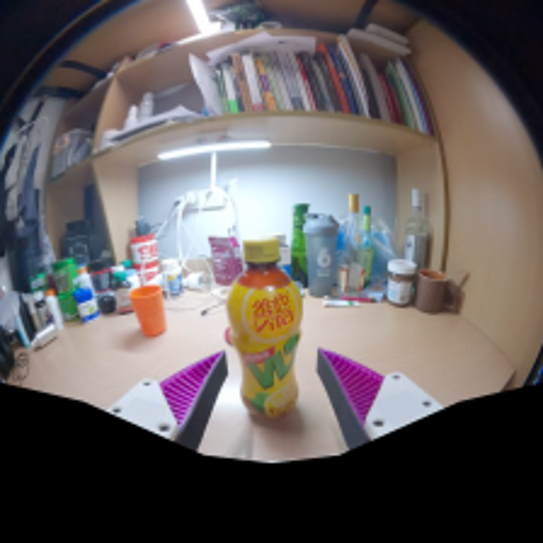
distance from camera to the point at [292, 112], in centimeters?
36.7 centimeters

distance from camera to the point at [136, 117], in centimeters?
38.0 centimeters

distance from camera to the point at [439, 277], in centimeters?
44.0 centimeters

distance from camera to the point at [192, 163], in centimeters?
66.3 centimeters

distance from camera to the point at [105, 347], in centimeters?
31.1 centimeters

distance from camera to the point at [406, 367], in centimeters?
26.8 centimeters

